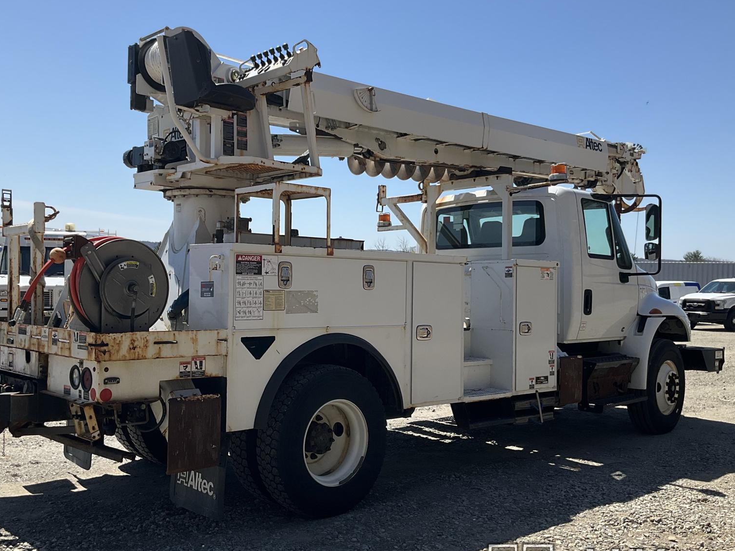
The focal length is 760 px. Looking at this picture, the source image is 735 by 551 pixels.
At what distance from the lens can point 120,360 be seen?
14.7 ft

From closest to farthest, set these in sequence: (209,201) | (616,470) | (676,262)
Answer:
(209,201)
(616,470)
(676,262)

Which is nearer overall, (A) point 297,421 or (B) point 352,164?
(A) point 297,421

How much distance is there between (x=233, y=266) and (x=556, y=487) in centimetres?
349

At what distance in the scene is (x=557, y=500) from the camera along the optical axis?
20.1 feet

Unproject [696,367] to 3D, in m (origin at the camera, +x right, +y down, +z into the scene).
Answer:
(4.11, 1.15, 9.77)

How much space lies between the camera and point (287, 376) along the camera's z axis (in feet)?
17.5

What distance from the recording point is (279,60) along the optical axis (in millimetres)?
5666

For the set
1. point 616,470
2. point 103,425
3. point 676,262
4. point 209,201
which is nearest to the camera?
point 103,425

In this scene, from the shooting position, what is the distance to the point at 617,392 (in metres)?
8.60

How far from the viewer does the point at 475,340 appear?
747 cm

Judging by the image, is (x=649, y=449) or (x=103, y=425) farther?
(x=649, y=449)

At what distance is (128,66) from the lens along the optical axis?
19.5 ft

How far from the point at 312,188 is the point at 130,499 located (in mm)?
2851

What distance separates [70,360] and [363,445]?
2.19m

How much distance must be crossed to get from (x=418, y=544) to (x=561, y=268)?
13.6ft

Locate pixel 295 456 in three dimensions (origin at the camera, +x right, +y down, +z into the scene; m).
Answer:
(-0.49, 1.22, 5.12)

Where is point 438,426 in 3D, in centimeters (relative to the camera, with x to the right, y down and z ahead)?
(86, 184, 928)

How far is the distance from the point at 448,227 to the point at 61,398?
5282 mm

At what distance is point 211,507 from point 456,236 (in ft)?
16.1

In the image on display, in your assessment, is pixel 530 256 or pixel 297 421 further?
pixel 530 256

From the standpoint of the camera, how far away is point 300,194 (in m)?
5.49

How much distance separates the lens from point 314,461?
5558 mm
